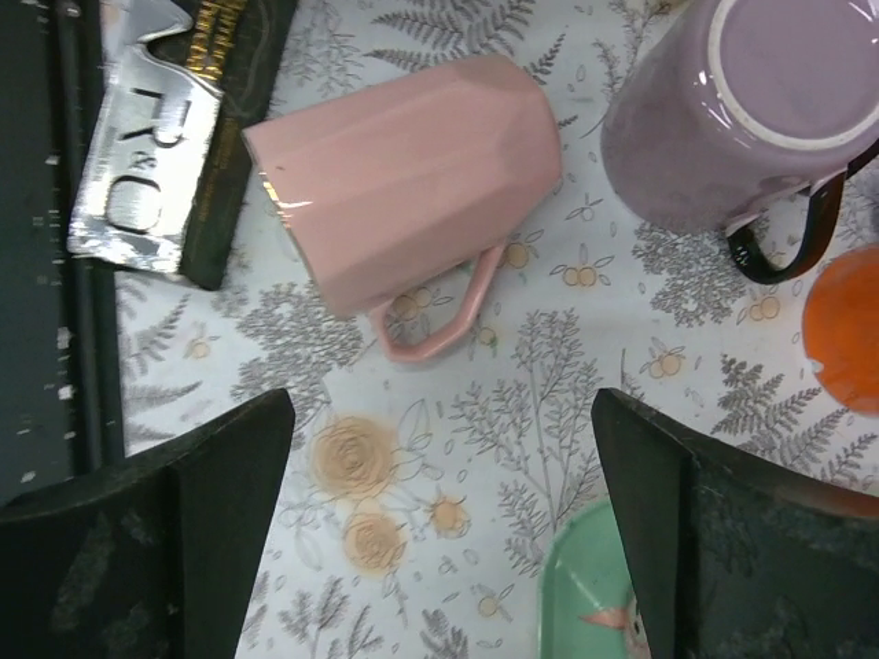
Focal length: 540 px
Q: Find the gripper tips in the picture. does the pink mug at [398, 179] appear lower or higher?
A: higher
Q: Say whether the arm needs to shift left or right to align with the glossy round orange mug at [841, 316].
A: right
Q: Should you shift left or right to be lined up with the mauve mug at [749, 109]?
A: right
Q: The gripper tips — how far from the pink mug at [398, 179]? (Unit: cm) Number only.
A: 8.5
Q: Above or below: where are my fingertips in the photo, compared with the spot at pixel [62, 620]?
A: above
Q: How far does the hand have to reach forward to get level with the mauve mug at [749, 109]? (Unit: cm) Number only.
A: 10.0
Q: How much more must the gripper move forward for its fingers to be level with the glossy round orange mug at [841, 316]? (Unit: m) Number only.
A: 0.086
